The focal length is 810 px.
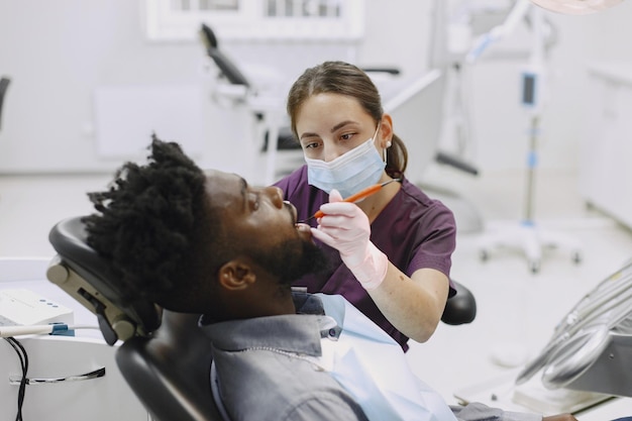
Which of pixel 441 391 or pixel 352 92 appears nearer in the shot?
pixel 352 92

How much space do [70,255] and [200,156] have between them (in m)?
3.95

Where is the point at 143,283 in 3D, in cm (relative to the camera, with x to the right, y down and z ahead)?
(-21, 9, 97)

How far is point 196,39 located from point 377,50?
1.07m

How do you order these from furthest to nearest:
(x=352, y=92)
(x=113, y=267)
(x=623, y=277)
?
1. (x=623, y=277)
2. (x=352, y=92)
3. (x=113, y=267)

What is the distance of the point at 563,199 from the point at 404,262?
323 centimetres

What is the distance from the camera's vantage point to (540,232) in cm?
372

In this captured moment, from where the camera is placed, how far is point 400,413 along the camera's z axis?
1095mm

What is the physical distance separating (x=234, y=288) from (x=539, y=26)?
2709 mm

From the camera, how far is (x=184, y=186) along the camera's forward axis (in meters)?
1.00

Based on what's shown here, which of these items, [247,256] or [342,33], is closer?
[247,256]

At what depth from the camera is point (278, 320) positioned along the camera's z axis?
3.57ft

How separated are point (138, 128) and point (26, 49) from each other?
2.51ft

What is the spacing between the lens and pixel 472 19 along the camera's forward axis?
391 centimetres

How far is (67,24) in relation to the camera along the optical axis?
4.64 meters

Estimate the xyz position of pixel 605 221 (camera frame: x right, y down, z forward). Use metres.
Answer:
(1.47, 0.06, 4.11)

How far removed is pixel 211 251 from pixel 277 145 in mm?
2723

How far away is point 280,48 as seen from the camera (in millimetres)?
4766

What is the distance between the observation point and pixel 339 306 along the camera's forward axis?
4.14 feet

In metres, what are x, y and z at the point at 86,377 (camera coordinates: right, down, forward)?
(-0.37, 0.27, 1.29)

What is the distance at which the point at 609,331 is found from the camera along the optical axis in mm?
1795

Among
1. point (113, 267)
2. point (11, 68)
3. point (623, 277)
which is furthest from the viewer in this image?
point (11, 68)

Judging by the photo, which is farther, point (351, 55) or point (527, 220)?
point (351, 55)
